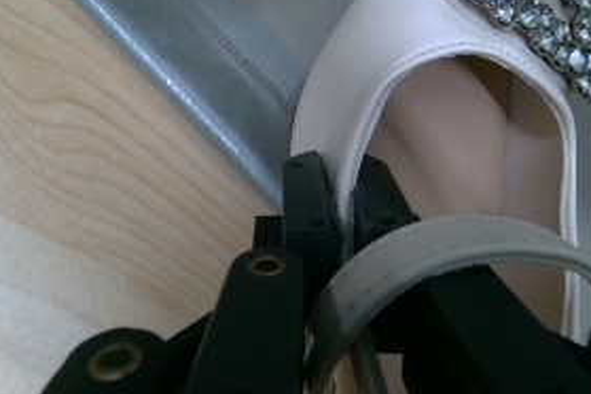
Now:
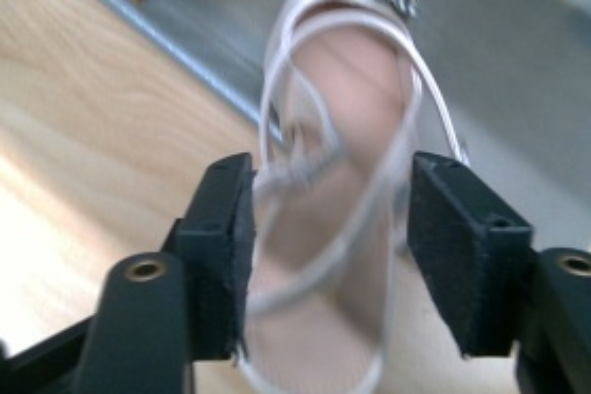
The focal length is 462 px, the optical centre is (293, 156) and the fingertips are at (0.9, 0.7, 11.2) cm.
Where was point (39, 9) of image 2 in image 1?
out of view
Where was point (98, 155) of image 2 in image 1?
out of view
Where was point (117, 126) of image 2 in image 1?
[26, 162]
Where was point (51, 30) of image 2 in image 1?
out of view
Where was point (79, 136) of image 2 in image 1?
out of view
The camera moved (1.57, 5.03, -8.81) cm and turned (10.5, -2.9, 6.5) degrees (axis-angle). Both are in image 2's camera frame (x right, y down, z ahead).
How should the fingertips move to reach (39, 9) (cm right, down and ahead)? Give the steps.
Same point in image 1: out of view, so can't triangulate
Depth: about 24.2 cm
Right of the camera: about -13.5 cm
Down from the camera: about -7.8 cm
Offset = (right, down, depth) - fingertips = (-13.5, -7.8, 24.2) - (0.9, 0.7, 11.2) = (-14.4, -8.5, 13.0) cm
Between the fingers? no
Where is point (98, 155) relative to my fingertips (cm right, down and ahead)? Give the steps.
Same point in image 1: out of view, so can't triangulate
Depth: about 21.6 cm
Right of the camera = (x - centre x) * depth / focal length = (98 - 293) * 21.6 / 462 = -9.1 cm
Down from the camera = (y - centre y) * depth / focal length = (155 - 156) * 21.6 / 462 = 0.0 cm
Offset = (right, down, depth) - fingertips = (-9.1, 0.0, 21.6) - (0.9, 0.7, 11.2) = (-10.0, -0.7, 10.4) cm
Between the fingers? no
